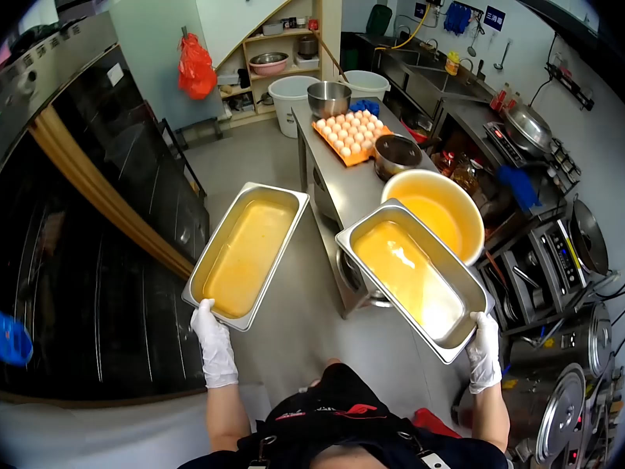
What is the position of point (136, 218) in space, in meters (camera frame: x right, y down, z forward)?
(-0.634, -0.065, 0.694)

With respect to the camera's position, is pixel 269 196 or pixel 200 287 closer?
pixel 200 287

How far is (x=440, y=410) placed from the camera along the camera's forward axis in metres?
1.042

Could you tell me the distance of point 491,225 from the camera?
1379 mm

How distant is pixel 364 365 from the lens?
1146 millimetres

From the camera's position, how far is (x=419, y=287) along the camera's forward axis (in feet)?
1.591

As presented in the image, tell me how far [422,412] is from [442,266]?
1121 millimetres

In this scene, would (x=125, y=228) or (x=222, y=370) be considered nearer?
(x=222, y=370)

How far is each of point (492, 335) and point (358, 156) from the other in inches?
30.04

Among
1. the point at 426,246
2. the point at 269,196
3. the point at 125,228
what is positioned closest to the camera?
the point at 426,246

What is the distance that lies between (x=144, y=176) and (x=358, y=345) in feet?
7.587

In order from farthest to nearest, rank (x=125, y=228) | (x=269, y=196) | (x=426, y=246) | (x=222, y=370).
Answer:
(x=125, y=228) → (x=269, y=196) → (x=426, y=246) → (x=222, y=370)

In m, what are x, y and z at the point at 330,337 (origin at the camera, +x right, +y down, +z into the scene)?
(0.101, 0.576, 1.254)

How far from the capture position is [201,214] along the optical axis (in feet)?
4.784

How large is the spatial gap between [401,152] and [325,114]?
1.400 feet

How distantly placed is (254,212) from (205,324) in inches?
11.34

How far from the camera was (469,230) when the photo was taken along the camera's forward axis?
0.669m

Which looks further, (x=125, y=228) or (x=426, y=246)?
(x=125, y=228)

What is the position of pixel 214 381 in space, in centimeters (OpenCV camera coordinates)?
(-17.3, 25.5, 33.7)

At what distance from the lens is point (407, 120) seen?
6.645 feet

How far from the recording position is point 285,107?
1.902 meters

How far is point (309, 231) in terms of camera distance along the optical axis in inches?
59.98

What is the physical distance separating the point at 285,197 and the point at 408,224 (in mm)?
288
